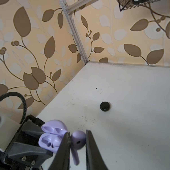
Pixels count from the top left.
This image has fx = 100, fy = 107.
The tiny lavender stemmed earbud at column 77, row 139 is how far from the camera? About 90 millimetres
